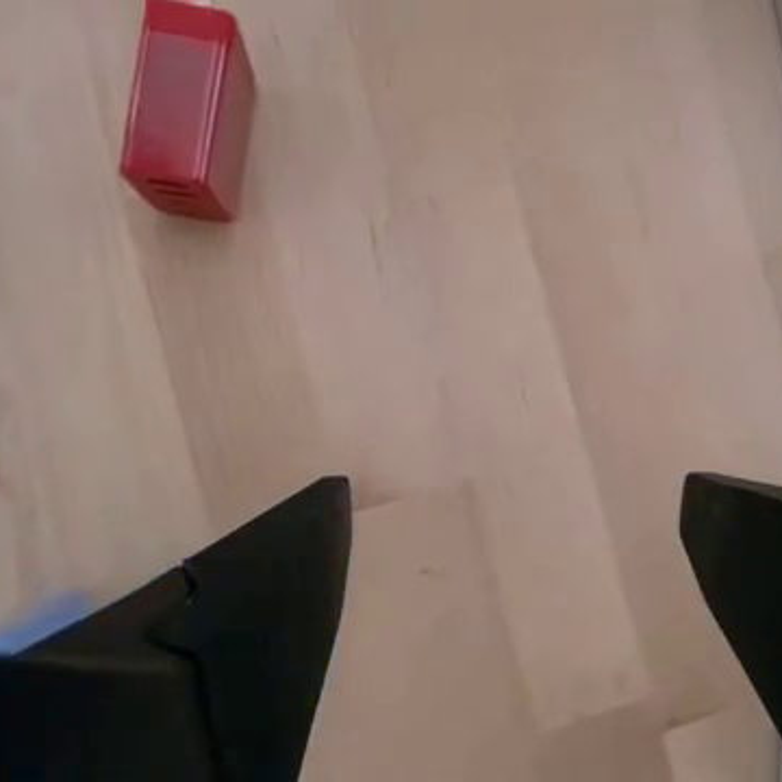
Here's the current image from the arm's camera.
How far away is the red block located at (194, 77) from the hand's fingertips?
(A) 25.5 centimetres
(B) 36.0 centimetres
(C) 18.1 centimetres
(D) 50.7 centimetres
C
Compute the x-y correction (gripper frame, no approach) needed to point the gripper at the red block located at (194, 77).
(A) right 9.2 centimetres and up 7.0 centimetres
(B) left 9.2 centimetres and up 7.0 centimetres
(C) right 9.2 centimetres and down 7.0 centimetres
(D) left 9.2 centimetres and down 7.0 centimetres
B
